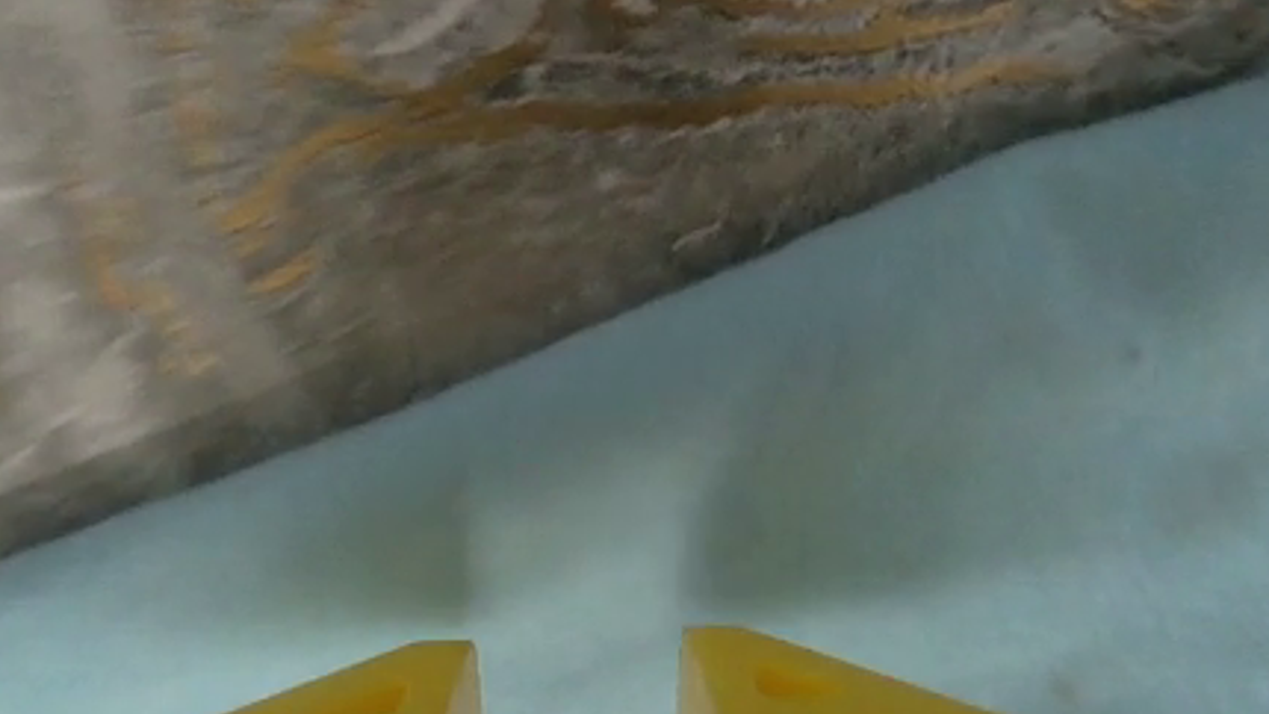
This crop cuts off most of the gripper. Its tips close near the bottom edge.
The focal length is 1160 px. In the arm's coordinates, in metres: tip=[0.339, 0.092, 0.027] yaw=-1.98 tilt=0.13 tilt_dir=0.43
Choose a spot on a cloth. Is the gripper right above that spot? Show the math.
Cloth: pixel (1105, 441)
Where the gripper would land: (586, 638)
Gap right in the picture ~ 0.040 m
Gap up in the picture ~ 0.021 m
Picture right, in the arm's axes = (cos(yaw), sin(yaw)) = (cos(-1.98), sin(-1.98)) = (-0.398, -0.917)
Picture up, in the arm's axes = (-sin(yaw), cos(yaw)) = (0.917, -0.398)
Move = gap right * picture right + gap up * picture up = 0.040 * (-0.398, -0.917) + 0.021 * (0.917, -0.398) = (0.003, -0.045) m
Goal = tip + move = (0.339, 0.092) + (0.003, -0.045) = (0.342, 0.047) m
Length of the move = sqrt(0.003**2 + (-0.045)**2) = 0.045 m
Lined up (within 0.02 m)? 0.045 >= 0.02, so no
